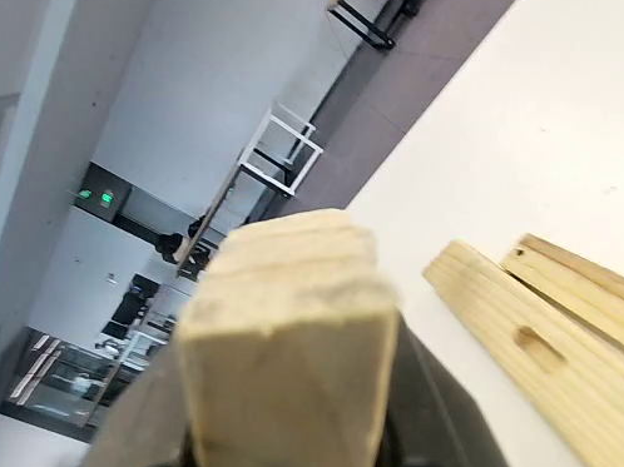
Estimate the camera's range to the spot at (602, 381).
16.0 cm
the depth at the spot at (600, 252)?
20.6 cm
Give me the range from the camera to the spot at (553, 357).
18.3 cm
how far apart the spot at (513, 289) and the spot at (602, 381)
6.7 cm
